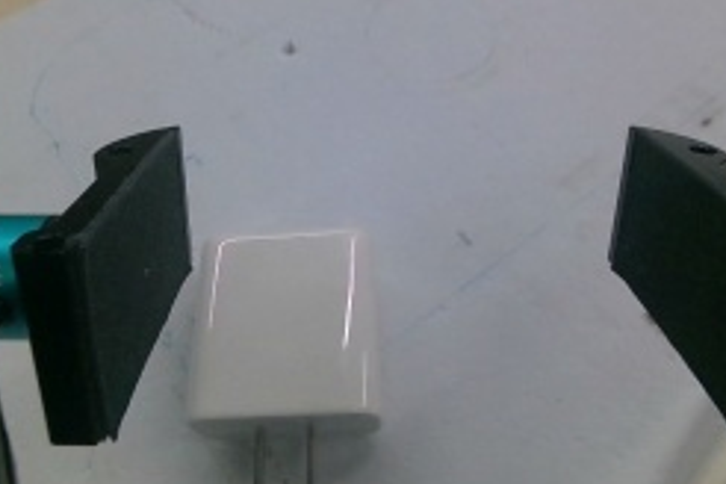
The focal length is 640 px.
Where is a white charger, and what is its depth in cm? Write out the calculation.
Pixel: (281, 376)
Endpoints: (192, 367), (375, 361)
Apparent span = √((375 - 192)² + (367 - 361)²) = 183 px
Actual span ≈ 4.5 cm
Distance = focal length · actual span / apparent span = 640 · 4.5 / 183 = 15.7 cm
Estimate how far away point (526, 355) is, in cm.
18.0
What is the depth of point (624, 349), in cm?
17.9
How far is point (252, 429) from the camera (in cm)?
15.9
